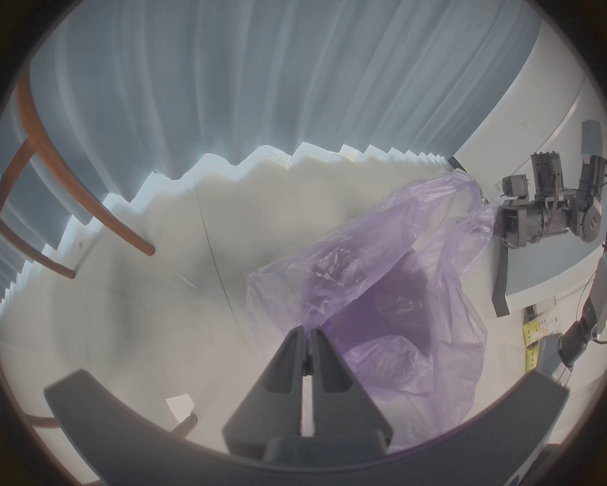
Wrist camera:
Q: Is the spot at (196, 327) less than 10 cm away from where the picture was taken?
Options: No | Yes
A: No
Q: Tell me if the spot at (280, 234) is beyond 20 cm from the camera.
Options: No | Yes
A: Yes
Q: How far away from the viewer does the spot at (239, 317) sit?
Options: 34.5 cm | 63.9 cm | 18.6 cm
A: 34.5 cm
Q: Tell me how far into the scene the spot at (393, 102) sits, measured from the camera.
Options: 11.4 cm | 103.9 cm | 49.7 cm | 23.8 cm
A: 49.7 cm
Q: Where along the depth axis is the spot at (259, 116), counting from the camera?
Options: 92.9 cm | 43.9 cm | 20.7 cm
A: 43.9 cm
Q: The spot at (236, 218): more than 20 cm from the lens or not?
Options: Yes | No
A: Yes
